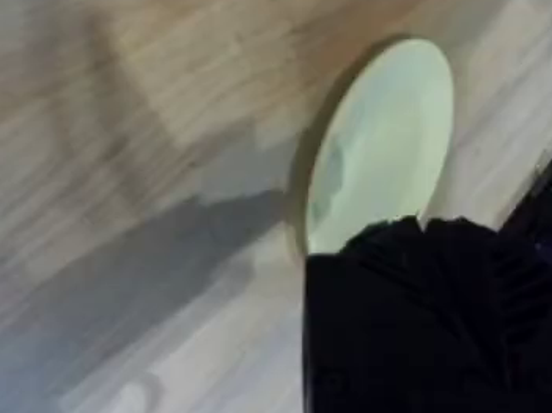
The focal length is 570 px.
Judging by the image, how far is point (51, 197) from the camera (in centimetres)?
14.1

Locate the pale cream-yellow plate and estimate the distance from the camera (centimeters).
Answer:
(387, 134), 25.8 centimeters

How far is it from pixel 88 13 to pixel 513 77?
0.306 meters

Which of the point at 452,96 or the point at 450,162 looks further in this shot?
the point at 450,162

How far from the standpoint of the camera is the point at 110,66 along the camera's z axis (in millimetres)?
141

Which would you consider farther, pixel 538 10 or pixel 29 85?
pixel 538 10

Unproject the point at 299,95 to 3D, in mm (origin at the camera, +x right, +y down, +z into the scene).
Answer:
(8, -39, 201)

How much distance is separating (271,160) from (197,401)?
96mm

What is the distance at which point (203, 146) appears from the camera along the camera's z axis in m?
0.175

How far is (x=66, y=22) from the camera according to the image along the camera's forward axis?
5.06 inches

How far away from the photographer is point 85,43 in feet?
0.438

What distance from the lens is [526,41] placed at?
357 millimetres

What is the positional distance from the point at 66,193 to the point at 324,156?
0.104m

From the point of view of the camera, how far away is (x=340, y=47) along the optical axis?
210 mm

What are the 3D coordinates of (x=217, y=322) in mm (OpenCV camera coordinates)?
(-21, 43, 213)

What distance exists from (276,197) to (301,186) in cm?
1.5

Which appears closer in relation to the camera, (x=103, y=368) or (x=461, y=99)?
(x=103, y=368)

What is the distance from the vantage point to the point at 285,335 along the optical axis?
255mm
